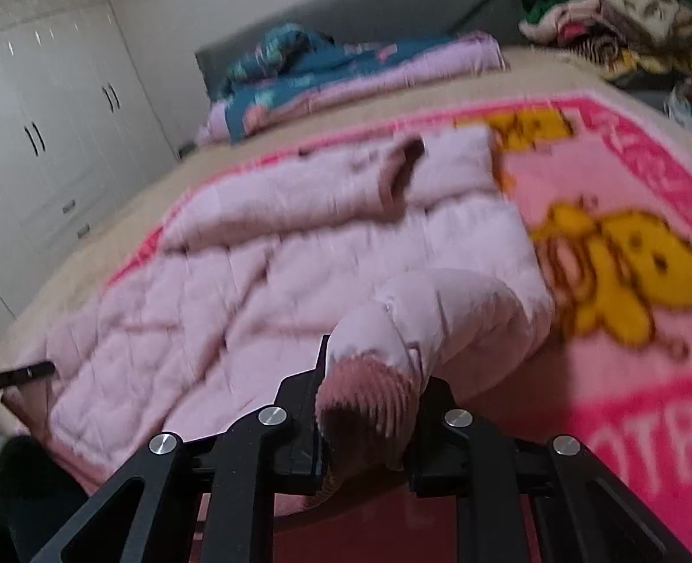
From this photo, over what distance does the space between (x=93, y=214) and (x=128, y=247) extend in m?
1.707

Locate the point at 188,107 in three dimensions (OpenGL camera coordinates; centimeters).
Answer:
(-129.4, 137.4, -244.9)

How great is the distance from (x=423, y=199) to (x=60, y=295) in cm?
103.6

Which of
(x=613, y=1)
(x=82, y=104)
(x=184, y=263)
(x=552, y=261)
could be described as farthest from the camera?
(x=82, y=104)

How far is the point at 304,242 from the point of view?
40.9 centimetres

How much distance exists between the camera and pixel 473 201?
34.7cm

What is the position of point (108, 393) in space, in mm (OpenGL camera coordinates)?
(-255, -123, -308)

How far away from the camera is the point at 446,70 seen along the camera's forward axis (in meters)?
1.112

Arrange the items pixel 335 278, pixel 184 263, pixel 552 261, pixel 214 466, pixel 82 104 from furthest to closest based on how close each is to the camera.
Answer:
pixel 82 104, pixel 184 263, pixel 335 278, pixel 552 261, pixel 214 466

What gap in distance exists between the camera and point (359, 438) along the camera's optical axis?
0.077 m

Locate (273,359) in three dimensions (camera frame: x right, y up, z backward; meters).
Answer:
(-0.057, -0.061, -0.271)

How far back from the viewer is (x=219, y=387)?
10.48 inches

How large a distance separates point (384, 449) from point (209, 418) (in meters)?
0.211

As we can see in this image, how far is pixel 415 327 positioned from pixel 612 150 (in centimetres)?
50.3

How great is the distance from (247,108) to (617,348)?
160.4 cm

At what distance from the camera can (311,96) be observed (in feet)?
4.224

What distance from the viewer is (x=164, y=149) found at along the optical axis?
267.5 centimetres

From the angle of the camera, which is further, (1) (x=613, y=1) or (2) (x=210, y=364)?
(1) (x=613, y=1)

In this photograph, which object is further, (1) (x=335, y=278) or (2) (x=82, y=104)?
(2) (x=82, y=104)

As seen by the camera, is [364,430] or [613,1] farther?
[613,1]

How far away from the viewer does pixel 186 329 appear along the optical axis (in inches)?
13.72

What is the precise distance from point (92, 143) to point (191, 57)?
98.8 cm

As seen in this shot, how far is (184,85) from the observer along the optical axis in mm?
2321
